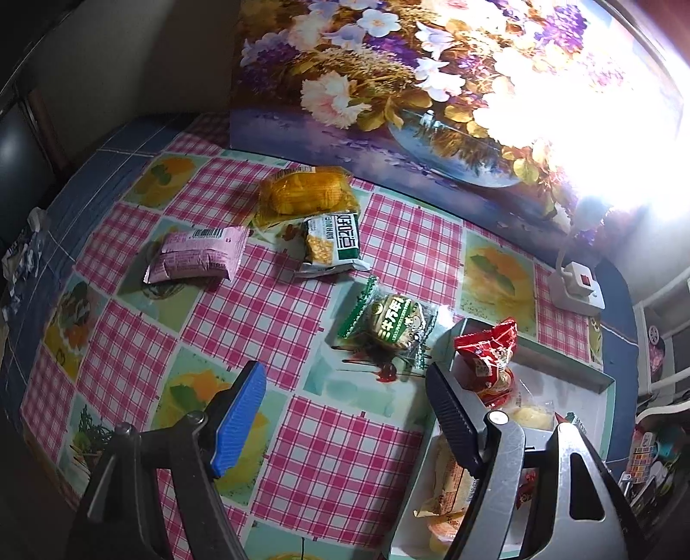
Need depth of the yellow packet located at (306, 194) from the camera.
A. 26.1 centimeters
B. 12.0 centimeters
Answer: A
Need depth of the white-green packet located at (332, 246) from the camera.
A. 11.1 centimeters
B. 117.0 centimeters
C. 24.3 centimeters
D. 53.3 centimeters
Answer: C
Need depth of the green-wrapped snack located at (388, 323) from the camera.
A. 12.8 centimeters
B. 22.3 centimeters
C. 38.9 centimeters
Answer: B
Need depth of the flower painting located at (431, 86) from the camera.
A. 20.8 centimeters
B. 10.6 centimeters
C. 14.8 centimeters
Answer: A
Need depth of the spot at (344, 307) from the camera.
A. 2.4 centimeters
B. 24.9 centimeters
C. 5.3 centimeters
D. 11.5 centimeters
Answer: B
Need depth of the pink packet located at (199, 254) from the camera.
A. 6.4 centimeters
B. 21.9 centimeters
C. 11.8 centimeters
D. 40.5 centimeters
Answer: B
